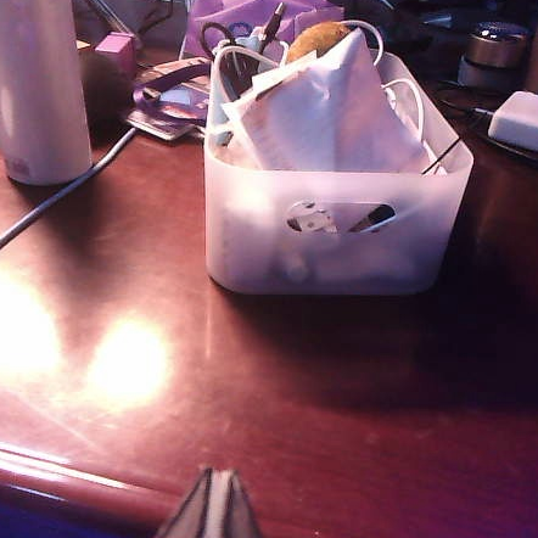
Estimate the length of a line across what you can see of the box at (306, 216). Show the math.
Real span ≈ 14.0 cm
Edge pixels: (206, 213), (453, 221)
Span in pixels = √((453 − 206)² + (221 − 213)²) = 247 px
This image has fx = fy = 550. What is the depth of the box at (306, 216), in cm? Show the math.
Depth = focal length × real span ÷ span in pixels = 550 × 14.0 ÷ 247 = 31.2 cm
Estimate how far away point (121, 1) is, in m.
0.86
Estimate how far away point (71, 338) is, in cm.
29.7
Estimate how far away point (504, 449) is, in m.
0.26
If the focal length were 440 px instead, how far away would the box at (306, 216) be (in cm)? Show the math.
Depth = focal length × real span ÷ span in pixels = 440 × 14.0 ÷ 247 = 24.9 cm
